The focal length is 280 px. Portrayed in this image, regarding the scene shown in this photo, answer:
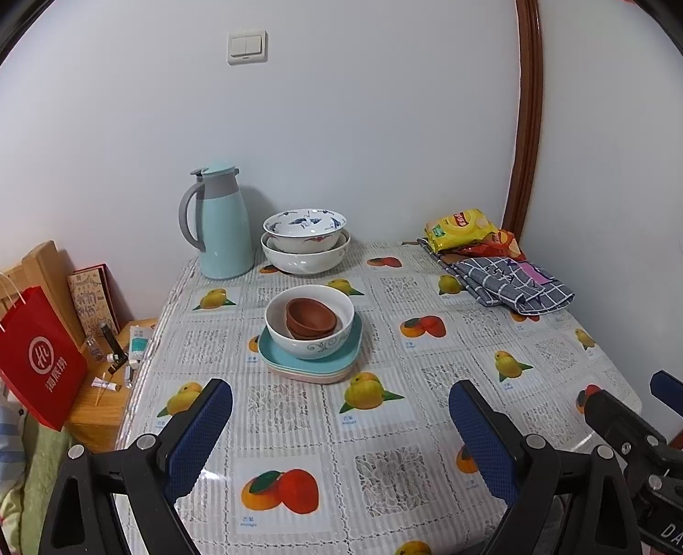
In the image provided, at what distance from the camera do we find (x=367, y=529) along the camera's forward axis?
195 mm

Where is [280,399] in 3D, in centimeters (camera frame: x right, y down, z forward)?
(-7.9, 15.8, 33.8)

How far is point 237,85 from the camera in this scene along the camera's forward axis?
0.51m

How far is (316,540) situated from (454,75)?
3.149ft

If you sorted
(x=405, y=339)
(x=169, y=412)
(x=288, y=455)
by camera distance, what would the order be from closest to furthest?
(x=288, y=455) < (x=169, y=412) < (x=405, y=339)

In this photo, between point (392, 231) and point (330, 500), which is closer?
point (330, 500)

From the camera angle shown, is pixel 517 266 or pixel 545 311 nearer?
pixel 545 311

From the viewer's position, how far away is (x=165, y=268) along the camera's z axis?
67.9 centimetres

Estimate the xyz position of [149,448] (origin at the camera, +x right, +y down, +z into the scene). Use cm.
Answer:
(-5.8, 4.9, 5.9)

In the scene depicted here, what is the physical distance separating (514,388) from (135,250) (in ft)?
2.99

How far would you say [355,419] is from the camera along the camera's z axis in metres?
0.31

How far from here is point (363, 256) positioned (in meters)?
0.69

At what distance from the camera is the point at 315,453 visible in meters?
0.27

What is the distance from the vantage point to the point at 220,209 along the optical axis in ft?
1.70

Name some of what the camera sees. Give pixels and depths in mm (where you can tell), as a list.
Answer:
- table [391, 445]: 284 mm
- red paper bag [35, 357]
- light-blue thermos jug [217, 228]: 531 mm
- small brown bowl [311, 319]
- checked cloth [513, 284]
- low wooden stand [101, 399]

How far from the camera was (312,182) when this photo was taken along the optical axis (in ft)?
2.21

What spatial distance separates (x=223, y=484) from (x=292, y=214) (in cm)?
58.3

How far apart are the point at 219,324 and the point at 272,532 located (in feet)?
1.14
